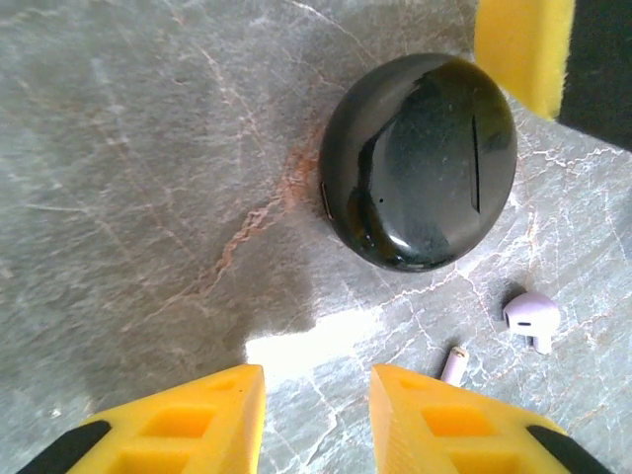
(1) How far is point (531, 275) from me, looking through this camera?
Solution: 5.3 in
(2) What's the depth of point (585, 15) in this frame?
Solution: 2.4 in
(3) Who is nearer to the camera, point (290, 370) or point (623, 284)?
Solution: point (290, 370)
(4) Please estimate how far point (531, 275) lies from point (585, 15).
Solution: 3.7 in
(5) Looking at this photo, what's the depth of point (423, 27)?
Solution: 3.7 in
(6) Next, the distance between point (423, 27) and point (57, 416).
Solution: 4.8 in
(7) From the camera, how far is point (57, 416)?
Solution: 3.3 in
